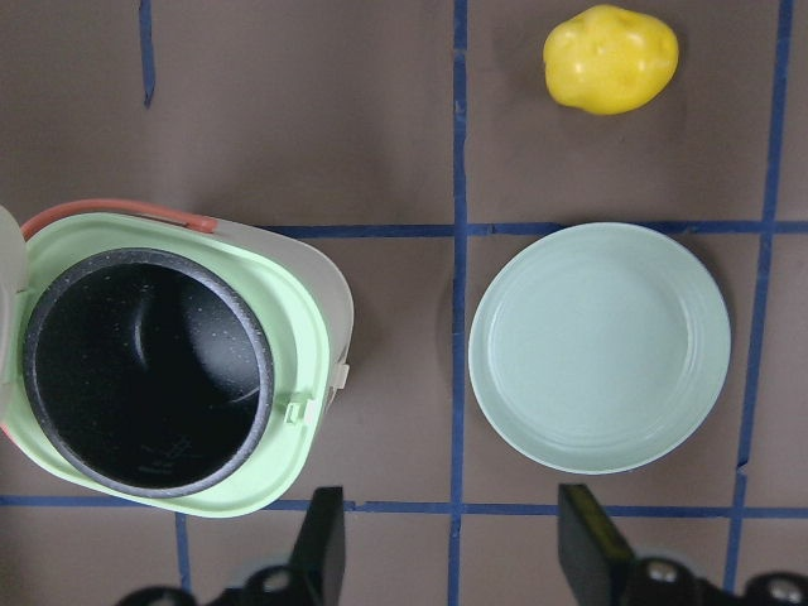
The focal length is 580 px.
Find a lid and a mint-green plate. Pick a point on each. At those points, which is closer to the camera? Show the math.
Lid: at (13, 245), depth ≈ 30.3 cm
Mint-green plate: at (599, 346), depth ≈ 47.2 cm
Comparison: 30.3 < 47.2
Closer to the camera: lid
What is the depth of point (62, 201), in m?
0.48
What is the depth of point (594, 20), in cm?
39.5
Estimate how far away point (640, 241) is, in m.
0.45
